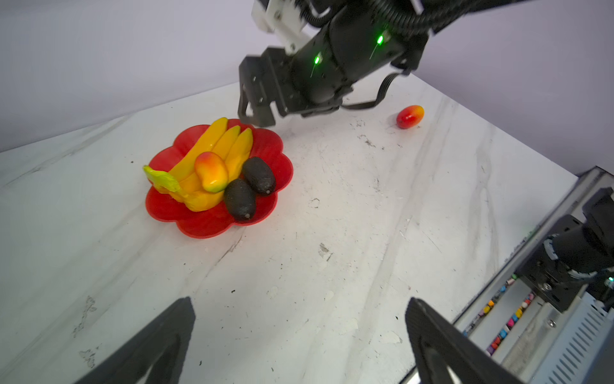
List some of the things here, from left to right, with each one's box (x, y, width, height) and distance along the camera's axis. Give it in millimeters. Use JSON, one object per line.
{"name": "yellow banana bunch", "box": [143, 118, 110, 94], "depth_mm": 364}
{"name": "red flower-shaped plate", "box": [146, 119, 147, 119], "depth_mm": 452}
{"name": "red and yellow mango", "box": [194, 152, 35, 41], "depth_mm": 351}
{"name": "dark avocado", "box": [224, 179, 32, 42], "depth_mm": 347}
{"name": "dark avocado", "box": [242, 157, 34, 39], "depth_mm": 373}

